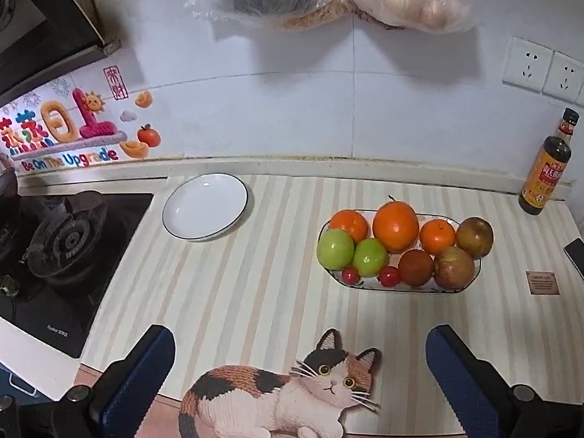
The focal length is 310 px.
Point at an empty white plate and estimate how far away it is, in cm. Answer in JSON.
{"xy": [205, 207], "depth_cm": 60.4}
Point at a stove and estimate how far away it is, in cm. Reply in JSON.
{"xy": [58, 247], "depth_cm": 55.5}
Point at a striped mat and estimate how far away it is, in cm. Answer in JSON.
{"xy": [245, 277], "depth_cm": 50.4}
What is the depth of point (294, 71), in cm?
46.9
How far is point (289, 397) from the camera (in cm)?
38.0
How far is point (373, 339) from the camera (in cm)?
42.1
